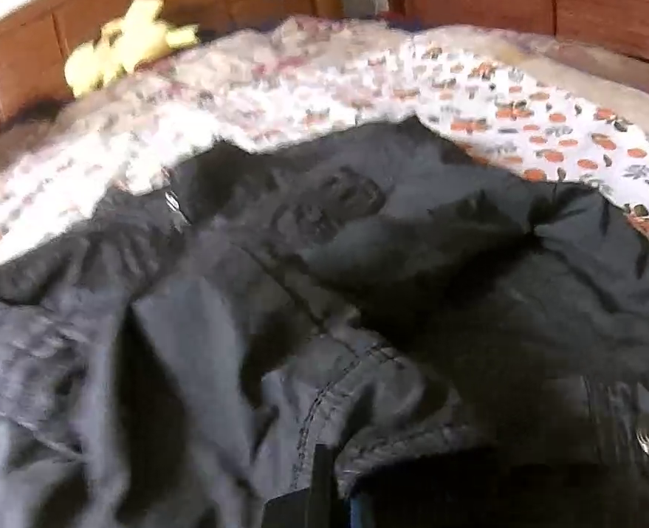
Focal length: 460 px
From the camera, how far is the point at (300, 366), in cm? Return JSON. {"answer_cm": 13.9}
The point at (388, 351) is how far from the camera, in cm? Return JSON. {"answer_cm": 13.6}
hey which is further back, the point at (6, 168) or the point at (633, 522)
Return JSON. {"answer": "point at (6, 168)"}
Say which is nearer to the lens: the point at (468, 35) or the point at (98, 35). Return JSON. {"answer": "point at (468, 35)"}
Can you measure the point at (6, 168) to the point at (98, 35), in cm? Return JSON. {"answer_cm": 67.8}
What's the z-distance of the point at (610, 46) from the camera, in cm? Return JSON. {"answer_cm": 73.2}
